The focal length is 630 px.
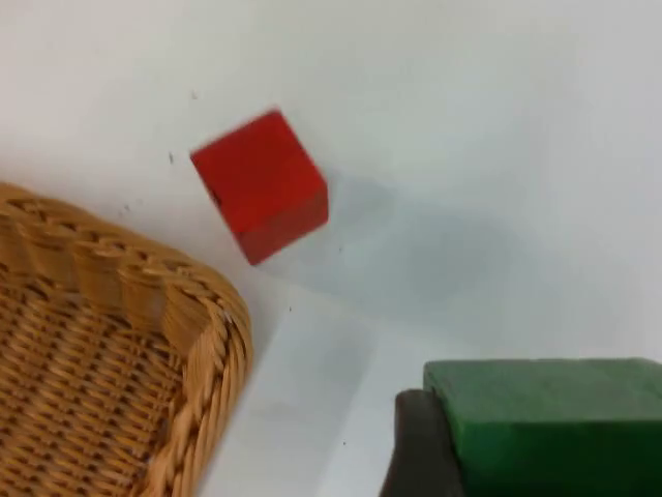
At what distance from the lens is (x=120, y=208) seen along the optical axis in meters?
0.34

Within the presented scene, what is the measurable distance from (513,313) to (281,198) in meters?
0.14

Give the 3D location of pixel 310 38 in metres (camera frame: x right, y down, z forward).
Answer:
(-0.011, -0.134, 0.373)

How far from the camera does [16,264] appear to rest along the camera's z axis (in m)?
0.31

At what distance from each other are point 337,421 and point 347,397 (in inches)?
0.51

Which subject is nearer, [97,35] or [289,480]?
[289,480]

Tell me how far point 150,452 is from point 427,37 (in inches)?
10.78

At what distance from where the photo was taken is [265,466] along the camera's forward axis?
306mm

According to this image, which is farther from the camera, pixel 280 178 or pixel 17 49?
pixel 17 49

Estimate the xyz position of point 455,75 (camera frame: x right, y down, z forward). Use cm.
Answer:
(7.3, -11.1, 36.6)

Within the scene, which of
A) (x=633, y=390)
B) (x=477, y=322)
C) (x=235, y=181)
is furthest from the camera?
(x=477, y=322)

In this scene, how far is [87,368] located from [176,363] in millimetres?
42

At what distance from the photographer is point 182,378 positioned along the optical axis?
0.31 m

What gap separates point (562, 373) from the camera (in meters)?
0.12

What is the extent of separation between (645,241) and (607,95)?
0.288 ft

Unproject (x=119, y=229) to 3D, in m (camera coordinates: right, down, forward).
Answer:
(-0.091, -0.016, 0.274)

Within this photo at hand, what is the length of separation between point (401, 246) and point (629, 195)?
0.13m

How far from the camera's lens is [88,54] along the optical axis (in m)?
0.37

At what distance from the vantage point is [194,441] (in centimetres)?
24.9

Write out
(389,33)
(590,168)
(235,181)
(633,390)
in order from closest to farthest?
(633,390), (235,181), (590,168), (389,33)

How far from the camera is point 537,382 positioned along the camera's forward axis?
4.36 inches

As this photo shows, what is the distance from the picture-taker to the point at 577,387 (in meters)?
0.11
